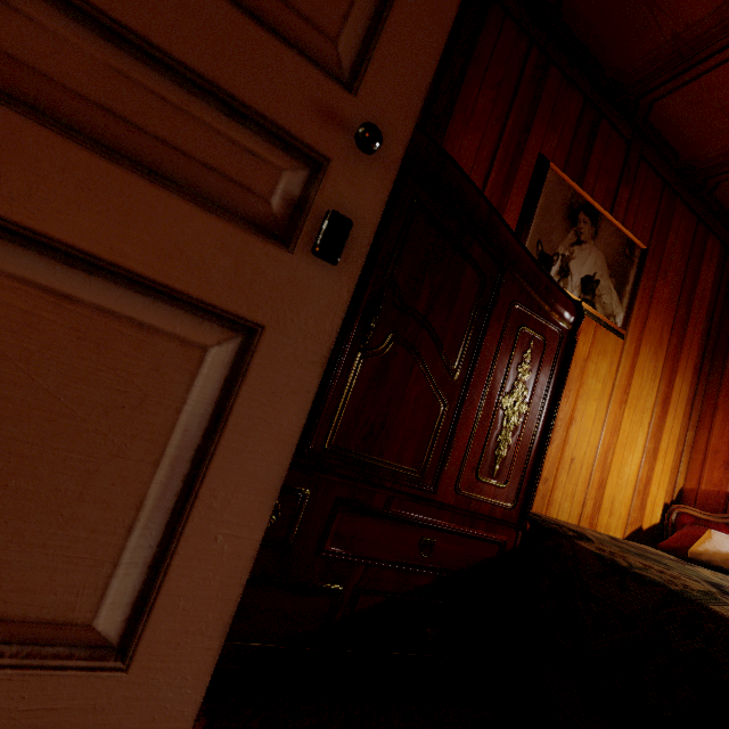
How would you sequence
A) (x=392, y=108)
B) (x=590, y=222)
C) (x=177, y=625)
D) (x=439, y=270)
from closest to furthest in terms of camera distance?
(x=177, y=625)
(x=392, y=108)
(x=439, y=270)
(x=590, y=222)

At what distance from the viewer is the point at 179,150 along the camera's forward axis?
0.62 metres

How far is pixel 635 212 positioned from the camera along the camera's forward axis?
2.30m

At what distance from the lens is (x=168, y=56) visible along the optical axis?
0.62 m

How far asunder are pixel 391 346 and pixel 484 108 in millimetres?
1529

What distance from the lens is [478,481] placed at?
1144 millimetres

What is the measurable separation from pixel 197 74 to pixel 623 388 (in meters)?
2.61

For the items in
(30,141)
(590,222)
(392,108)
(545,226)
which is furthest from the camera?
(590,222)

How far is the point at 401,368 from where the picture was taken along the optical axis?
1.01 m

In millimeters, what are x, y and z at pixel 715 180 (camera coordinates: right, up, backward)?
(2352, 1231, -2439)

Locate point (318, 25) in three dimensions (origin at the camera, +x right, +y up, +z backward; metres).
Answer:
(-0.09, 0.67, -0.72)

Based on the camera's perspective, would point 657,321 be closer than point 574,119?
No

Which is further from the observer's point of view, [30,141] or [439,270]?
[439,270]

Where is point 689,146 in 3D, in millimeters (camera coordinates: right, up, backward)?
(2035, 1365, -2281)

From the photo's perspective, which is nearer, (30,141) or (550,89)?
(30,141)

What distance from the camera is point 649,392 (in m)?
2.40

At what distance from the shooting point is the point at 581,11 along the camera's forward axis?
71.9 inches

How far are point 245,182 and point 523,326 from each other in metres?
0.94

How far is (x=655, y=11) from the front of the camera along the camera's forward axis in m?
1.73

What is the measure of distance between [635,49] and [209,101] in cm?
240

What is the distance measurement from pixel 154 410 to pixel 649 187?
3.07m

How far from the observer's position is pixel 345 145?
2.46ft

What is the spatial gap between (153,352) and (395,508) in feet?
2.38
